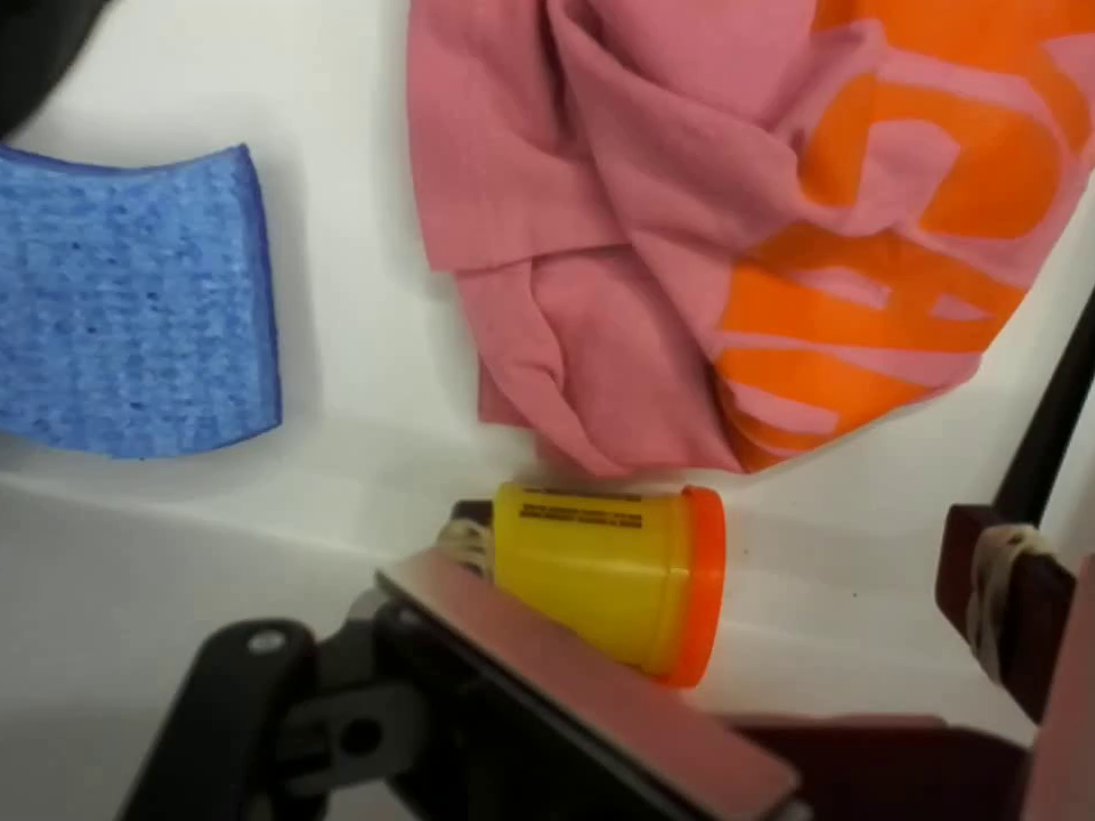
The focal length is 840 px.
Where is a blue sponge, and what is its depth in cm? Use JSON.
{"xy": [46, 298], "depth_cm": 17.7}
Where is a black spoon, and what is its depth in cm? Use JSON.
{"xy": [1072, 357], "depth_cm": 24.3}
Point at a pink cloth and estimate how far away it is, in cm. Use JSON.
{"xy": [605, 240], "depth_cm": 18.9}
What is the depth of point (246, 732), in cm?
8.9
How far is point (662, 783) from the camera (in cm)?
7.4
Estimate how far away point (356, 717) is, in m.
0.11
